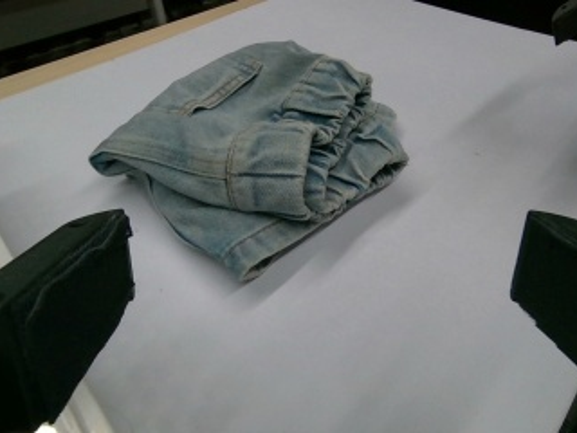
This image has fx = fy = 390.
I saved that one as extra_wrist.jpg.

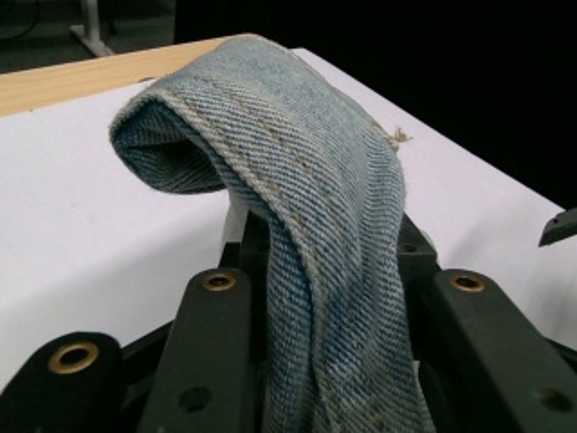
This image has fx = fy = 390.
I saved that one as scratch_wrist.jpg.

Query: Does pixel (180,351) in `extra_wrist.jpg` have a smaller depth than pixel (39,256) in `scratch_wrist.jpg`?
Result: Yes.
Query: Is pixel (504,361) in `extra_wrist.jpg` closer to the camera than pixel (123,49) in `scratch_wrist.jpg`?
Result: Yes.
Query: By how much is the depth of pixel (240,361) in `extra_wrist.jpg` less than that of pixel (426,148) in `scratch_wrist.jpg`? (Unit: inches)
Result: 11.3 inches.
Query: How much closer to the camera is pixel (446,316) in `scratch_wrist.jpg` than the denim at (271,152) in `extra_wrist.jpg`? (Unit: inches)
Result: 5.8 inches.
